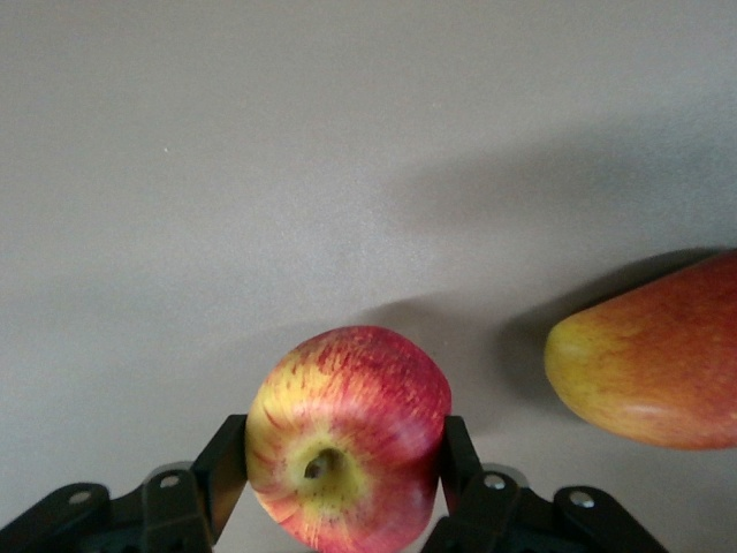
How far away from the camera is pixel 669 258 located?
0.606ft

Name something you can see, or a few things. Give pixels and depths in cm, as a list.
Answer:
- red-and-yellow mango (650, 364): 14.8 cm

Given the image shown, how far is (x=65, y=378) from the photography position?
10.16 inches

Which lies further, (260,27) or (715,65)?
(260,27)

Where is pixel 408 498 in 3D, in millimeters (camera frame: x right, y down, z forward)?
(11, 64, 132)

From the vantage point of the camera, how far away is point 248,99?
0.214 metres

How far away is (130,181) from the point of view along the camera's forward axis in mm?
232

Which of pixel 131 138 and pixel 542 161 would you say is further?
pixel 131 138

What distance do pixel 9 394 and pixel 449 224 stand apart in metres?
0.279

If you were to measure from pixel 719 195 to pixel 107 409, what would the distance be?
321 mm

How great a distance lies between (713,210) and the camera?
0.588 feet

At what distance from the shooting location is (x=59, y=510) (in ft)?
0.325

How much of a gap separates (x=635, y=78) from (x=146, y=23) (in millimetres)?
227

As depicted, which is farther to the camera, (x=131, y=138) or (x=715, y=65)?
(x=131, y=138)

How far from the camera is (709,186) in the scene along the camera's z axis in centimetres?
17.9

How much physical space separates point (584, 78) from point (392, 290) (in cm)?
12.2

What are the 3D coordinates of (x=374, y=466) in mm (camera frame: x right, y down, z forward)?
(1, 54, 130)

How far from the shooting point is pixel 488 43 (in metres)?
0.189
